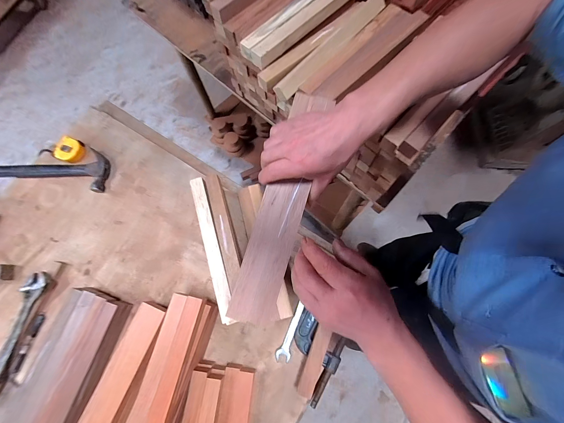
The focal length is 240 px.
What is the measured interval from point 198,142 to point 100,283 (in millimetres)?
1113

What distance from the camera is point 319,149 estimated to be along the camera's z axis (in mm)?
295

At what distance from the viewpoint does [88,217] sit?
64.8 cm

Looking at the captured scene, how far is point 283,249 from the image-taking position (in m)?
0.329

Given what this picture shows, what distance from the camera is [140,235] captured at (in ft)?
2.071

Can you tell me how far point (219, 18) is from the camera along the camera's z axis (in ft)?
1.685

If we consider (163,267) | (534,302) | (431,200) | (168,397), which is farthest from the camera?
(431,200)

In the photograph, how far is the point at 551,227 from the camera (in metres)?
0.215

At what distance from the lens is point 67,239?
2.073ft

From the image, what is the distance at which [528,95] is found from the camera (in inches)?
41.96

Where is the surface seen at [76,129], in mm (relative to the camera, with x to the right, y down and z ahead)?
(-620, -248, 732)

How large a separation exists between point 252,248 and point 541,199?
0.311m

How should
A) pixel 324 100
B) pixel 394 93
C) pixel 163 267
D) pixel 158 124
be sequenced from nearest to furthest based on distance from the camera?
pixel 394 93
pixel 324 100
pixel 163 267
pixel 158 124

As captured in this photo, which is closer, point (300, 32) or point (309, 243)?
point (309, 243)

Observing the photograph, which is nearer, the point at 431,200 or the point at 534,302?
the point at 534,302

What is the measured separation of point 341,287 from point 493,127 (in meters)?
1.639

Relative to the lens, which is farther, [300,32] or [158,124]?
[158,124]

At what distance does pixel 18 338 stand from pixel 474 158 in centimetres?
195.6

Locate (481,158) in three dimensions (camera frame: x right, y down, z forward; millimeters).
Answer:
(1112, -293, 1358)

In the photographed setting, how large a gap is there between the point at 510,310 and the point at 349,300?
0.149 metres

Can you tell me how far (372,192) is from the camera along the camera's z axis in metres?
0.602

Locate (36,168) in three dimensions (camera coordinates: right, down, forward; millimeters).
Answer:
(-684, -119, 677)

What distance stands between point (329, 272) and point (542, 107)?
1.438m
